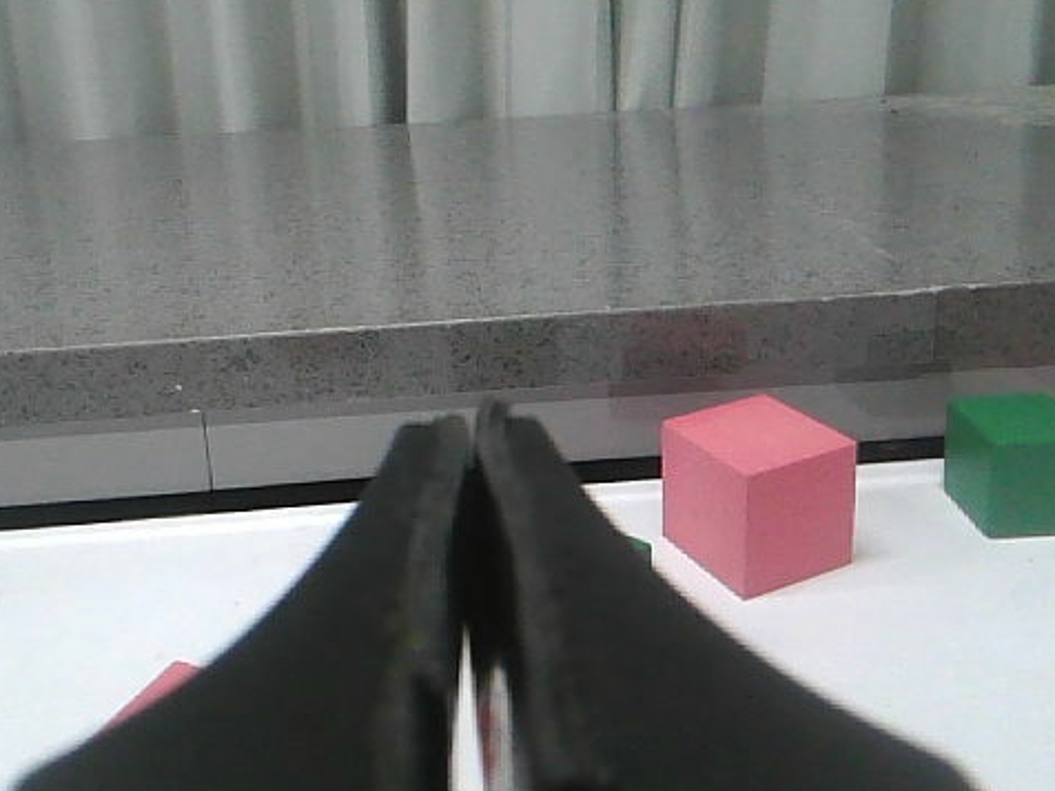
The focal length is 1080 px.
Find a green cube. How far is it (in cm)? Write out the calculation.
Location: (1020, 464)
Endpoints: (1023, 393), (1023, 537)
Apparent size = 537 - 393 = 144 px
Actual size ~ 6.8 cm
Distance from the camera = focal length * actual size / apparent size = 1080 * 6.8 / 144 = 51.0 cm
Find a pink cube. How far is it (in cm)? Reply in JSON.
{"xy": [759, 492], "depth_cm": 45.9}
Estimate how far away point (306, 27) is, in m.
1.143
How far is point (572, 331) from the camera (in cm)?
54.5
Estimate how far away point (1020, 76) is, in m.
1.173
